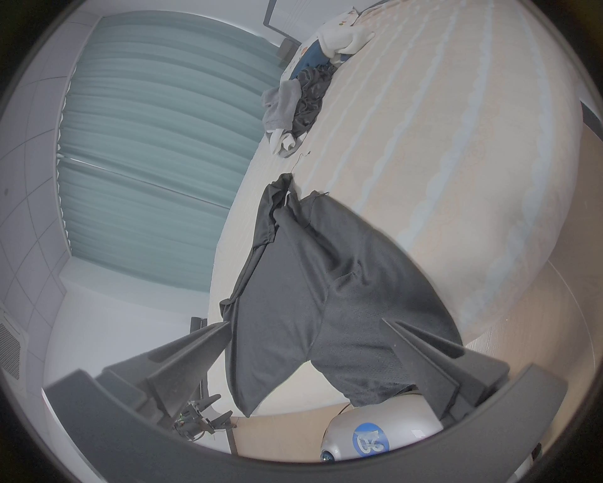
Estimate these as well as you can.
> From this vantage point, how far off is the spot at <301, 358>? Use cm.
About 18.9 cm.
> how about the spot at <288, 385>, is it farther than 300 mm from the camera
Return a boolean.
false
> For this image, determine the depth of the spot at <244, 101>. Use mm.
Its depth is about 1144 mm.
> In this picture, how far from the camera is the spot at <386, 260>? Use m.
0.132 m, roughly.
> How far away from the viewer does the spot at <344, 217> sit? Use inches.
Approximately 7.5 in.
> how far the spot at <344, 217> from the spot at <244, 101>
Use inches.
The distance is about 65.3 in.
